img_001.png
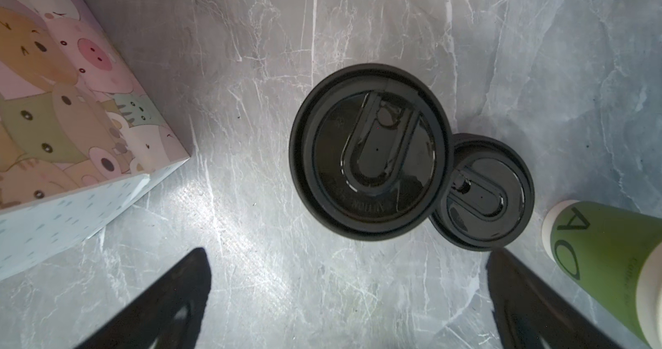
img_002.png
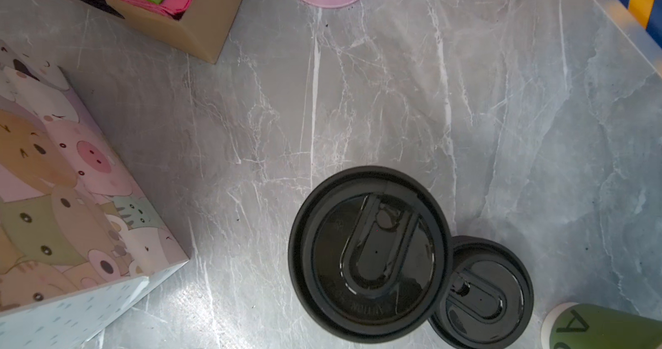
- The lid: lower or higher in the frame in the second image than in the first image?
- lower
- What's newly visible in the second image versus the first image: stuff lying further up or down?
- up
